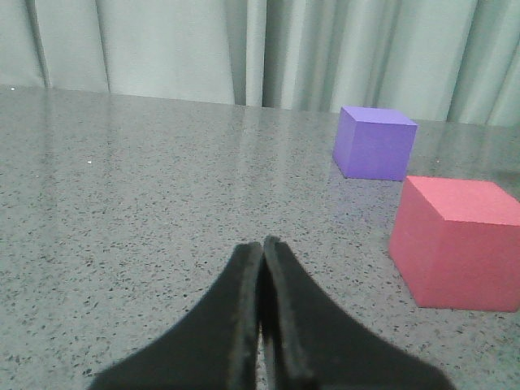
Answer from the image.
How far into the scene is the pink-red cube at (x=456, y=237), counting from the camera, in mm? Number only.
216
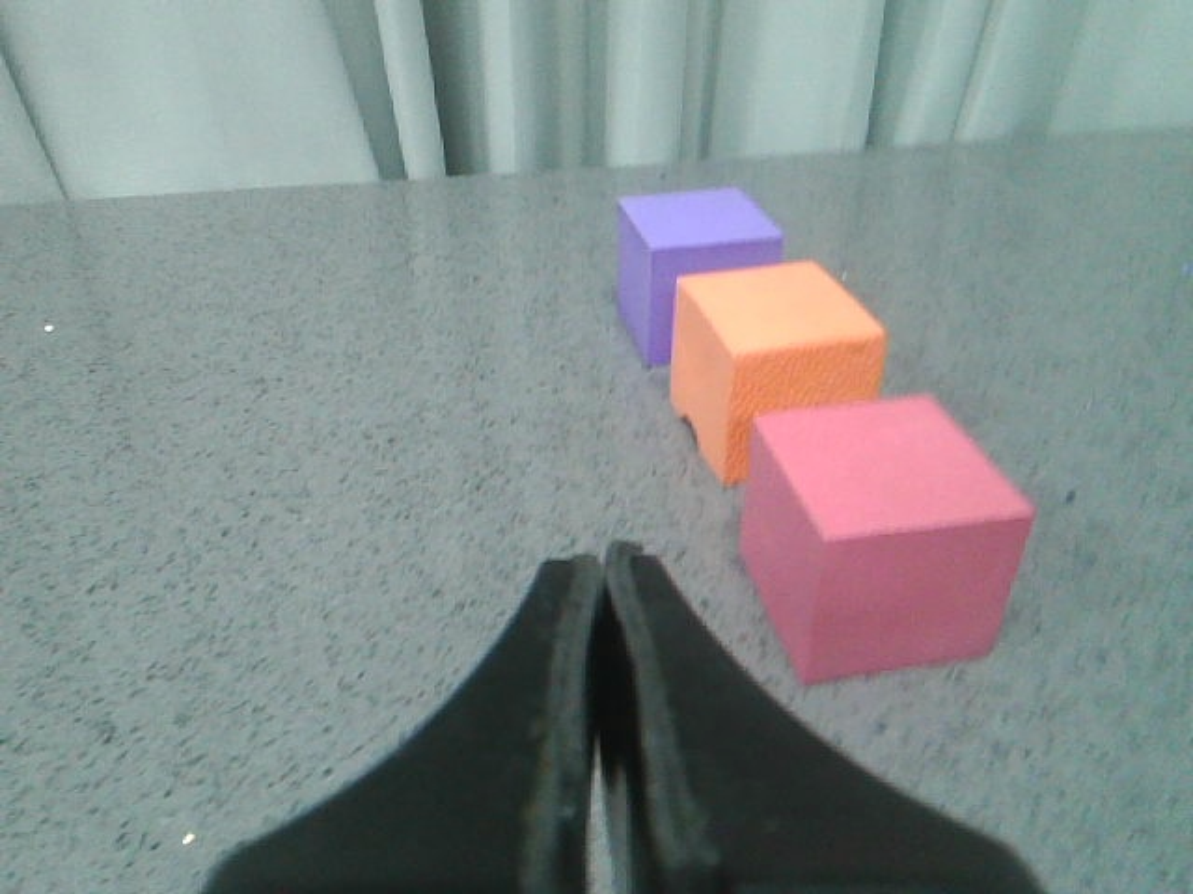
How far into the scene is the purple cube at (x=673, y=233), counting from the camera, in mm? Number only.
399
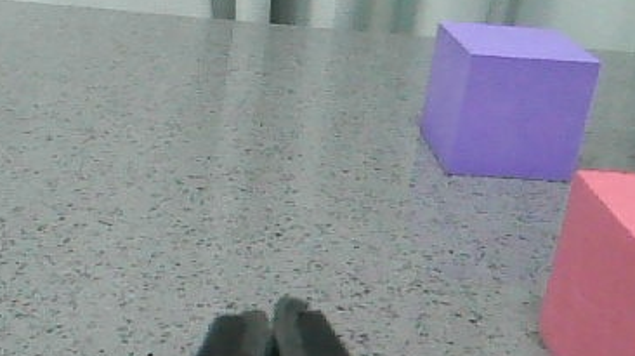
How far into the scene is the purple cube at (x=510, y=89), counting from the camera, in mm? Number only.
387
